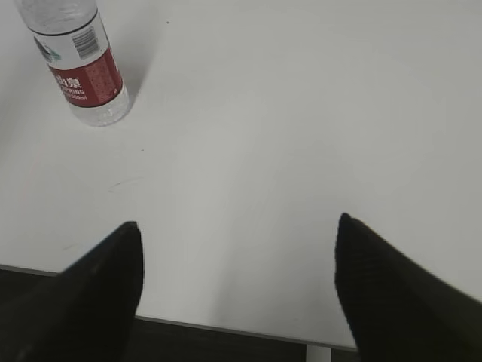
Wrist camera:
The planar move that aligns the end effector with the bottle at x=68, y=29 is 139 mm to the left and 49 mm up.
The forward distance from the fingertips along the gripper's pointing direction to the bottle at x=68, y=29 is 238 mm.
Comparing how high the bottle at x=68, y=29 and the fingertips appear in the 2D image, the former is higher.
